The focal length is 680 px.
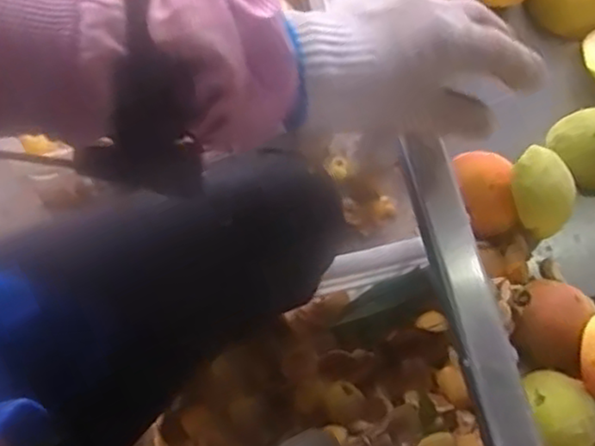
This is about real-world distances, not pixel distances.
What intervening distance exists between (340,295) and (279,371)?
0.087 meters

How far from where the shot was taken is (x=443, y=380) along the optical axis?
1.948 ft

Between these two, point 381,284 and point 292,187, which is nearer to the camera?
point 292,187

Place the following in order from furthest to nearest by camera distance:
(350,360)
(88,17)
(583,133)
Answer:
(350,360) > (583,133) > (88,17)

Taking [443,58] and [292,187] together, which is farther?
[292,187]

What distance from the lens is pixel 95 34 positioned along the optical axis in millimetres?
293

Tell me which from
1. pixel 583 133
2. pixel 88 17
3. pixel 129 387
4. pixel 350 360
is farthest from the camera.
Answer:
pixel 350 360

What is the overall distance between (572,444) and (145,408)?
0.253 metres

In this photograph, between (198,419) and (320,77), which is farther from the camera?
(198,419)

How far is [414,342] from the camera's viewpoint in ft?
1.995

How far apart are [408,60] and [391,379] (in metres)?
0.331

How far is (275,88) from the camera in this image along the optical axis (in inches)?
12.69

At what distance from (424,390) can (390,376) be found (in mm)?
35

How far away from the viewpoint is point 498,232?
45.1 cm

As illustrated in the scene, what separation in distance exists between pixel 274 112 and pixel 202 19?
0.200ft

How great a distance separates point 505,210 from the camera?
17.63 inches

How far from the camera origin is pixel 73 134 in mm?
329

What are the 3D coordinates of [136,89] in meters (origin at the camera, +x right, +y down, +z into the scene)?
(-0.078, -0.065, 0.323)

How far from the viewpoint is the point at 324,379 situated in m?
0.570

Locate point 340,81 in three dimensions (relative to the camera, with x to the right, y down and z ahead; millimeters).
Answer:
(21, -71, 344)

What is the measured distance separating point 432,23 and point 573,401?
23.3 centimetres

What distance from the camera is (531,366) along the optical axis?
0.428m

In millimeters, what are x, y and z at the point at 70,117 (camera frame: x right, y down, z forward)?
(-110, -51, 320)
